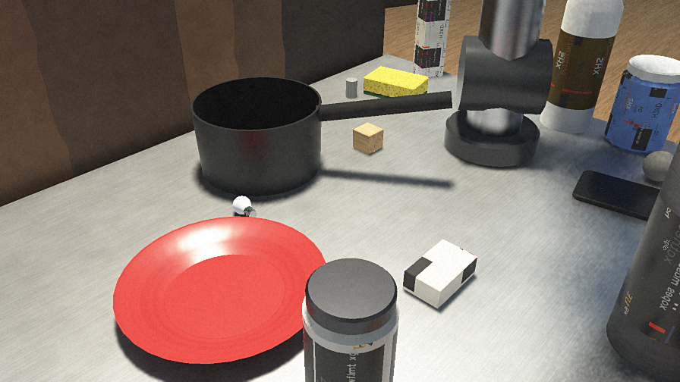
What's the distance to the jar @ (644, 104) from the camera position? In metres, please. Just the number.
0.756
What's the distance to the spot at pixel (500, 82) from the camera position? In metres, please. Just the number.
0.711
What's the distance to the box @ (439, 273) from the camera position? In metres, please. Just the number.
0.546
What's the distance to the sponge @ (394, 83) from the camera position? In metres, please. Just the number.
0.931
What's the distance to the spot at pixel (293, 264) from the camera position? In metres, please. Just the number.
0.577
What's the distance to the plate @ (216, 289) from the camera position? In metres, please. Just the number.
0.554
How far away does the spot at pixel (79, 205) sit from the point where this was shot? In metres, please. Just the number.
0.681
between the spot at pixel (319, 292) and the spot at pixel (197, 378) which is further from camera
spot at pixel (197, 378)
